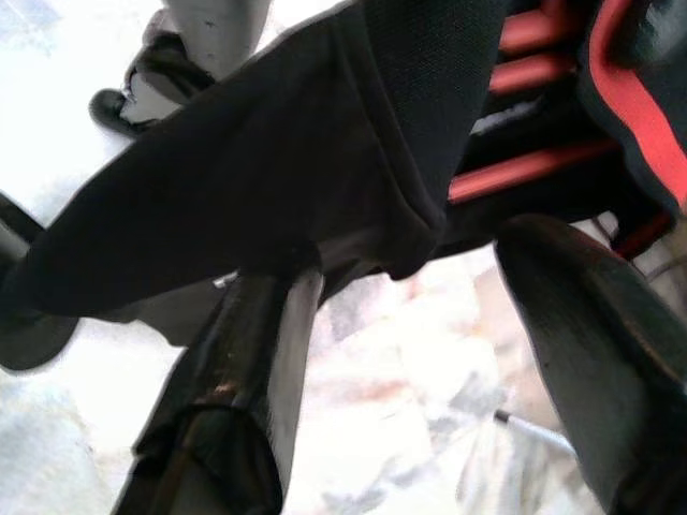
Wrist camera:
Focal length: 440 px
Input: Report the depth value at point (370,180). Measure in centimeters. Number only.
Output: 11.5
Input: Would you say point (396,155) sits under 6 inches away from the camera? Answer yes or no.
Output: yes
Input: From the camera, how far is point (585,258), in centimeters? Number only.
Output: 7.4
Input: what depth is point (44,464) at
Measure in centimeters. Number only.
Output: 64.0
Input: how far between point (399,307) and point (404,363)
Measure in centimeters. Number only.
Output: 11.7
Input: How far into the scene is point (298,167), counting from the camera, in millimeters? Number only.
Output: 115
